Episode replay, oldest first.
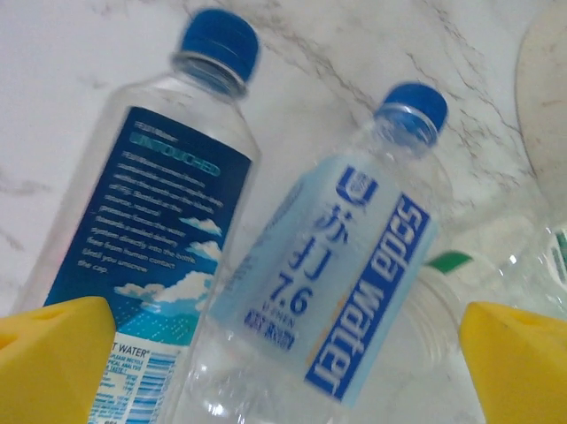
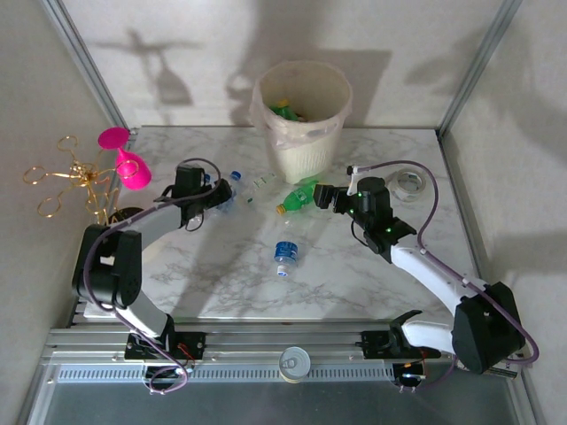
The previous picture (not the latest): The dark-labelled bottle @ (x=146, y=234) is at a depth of 101 mm.
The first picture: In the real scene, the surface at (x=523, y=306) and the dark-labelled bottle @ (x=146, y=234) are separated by 166 mm, point to point.
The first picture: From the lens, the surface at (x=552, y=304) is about 158 mm away.
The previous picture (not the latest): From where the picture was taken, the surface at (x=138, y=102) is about 104 mm away.
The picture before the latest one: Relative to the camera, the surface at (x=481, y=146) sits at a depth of 230 mm.
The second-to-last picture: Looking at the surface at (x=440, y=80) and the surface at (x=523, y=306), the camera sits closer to the surface at (x=523, y=306).
